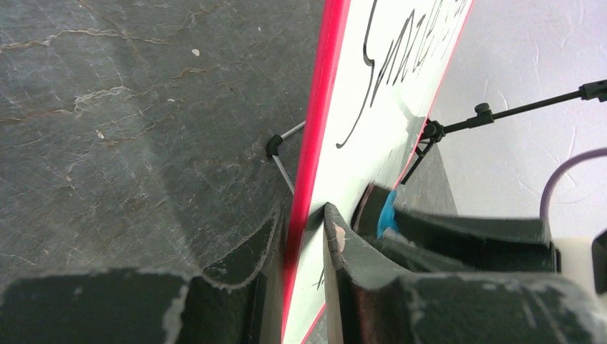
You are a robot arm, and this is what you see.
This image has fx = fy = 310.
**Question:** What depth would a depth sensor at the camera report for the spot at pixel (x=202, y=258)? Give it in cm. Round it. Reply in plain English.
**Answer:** Maybe 23 centimeters.

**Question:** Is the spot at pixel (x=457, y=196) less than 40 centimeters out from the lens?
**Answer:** no

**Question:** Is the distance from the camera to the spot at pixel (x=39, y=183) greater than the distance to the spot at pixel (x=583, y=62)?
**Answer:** no

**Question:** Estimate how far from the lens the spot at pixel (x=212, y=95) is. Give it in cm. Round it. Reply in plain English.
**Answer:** Depth: 27 centimeters.

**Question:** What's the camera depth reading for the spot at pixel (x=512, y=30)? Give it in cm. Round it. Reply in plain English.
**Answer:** Around 66 centimeters.

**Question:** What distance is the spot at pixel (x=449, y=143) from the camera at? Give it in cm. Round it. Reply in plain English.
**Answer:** 80 centimeters or so.

